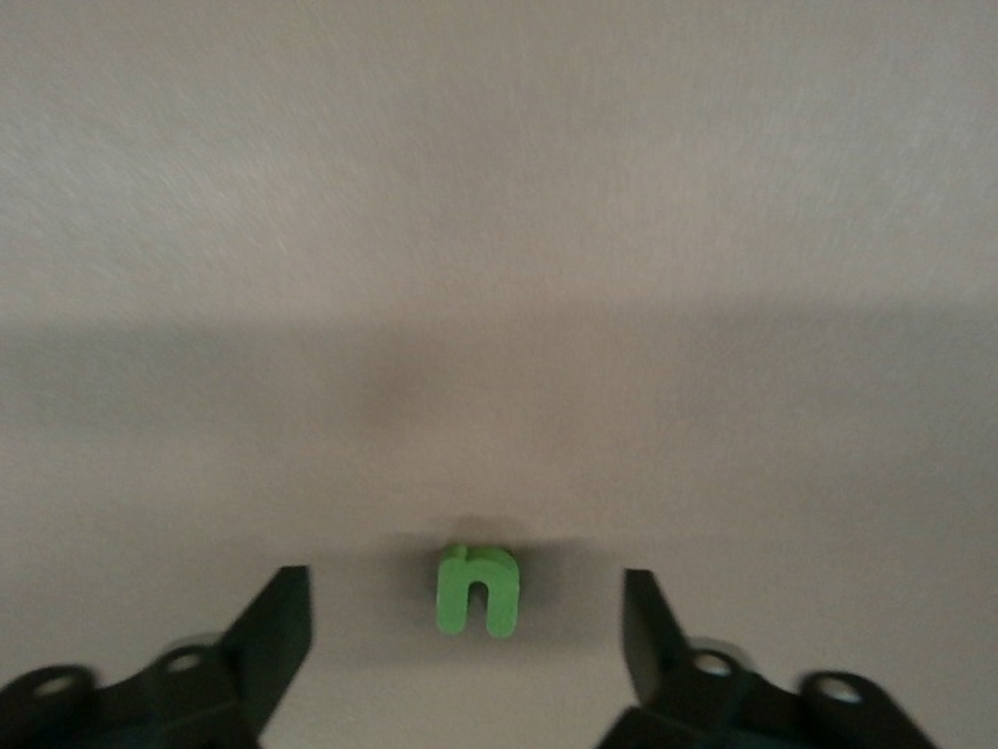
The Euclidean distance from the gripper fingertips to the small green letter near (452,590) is 6 millimeters.
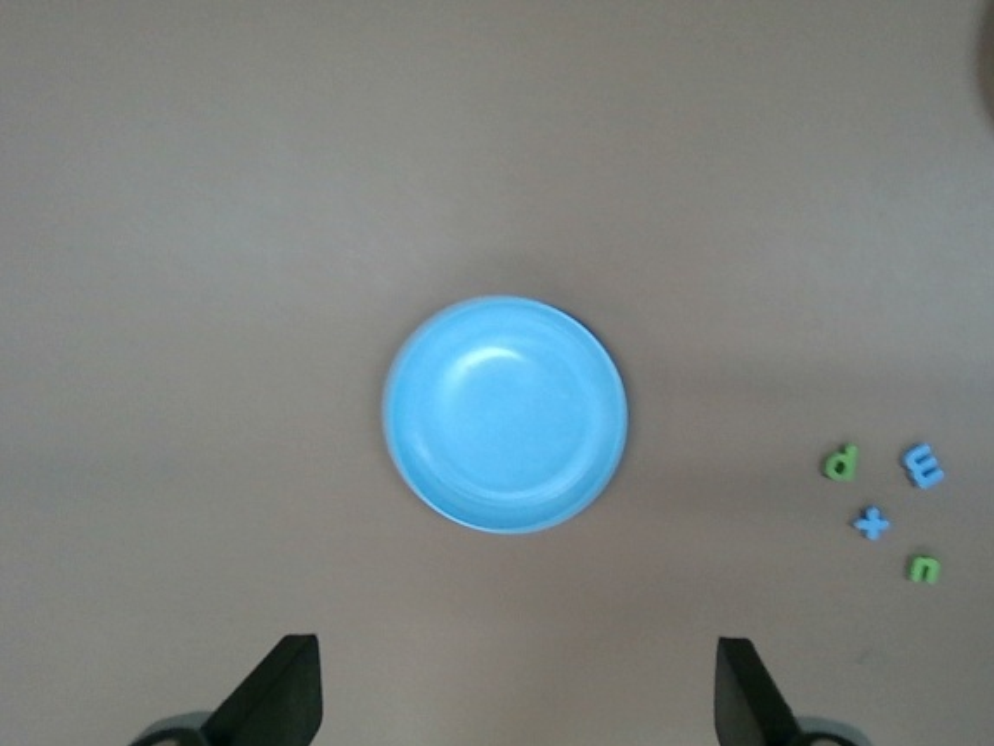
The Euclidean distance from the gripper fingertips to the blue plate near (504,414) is 424 millimeters.
